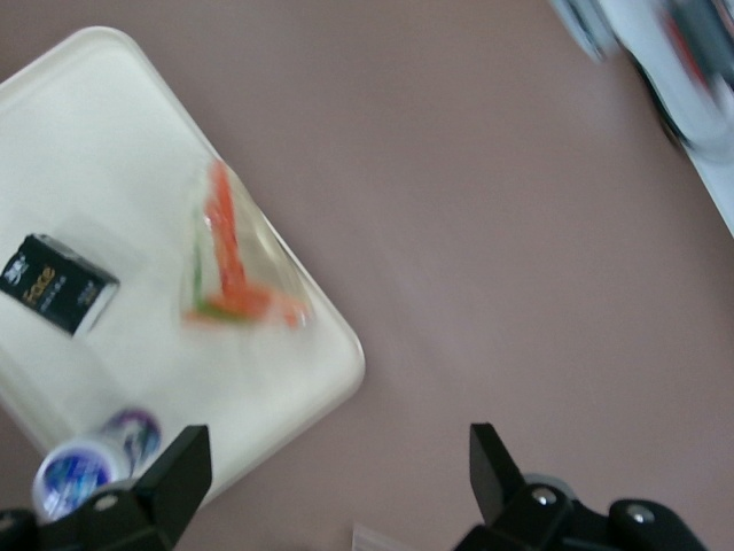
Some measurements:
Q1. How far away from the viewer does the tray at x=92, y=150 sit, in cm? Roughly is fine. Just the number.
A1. 38

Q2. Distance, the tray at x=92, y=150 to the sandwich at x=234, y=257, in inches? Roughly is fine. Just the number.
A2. 6

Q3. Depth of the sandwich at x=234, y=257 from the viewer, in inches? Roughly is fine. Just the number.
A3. 15

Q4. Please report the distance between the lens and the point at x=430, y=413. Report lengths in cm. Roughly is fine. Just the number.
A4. 41

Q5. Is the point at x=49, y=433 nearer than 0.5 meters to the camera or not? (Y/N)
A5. Y

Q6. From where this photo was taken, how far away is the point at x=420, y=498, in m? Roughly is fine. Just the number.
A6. 0.41

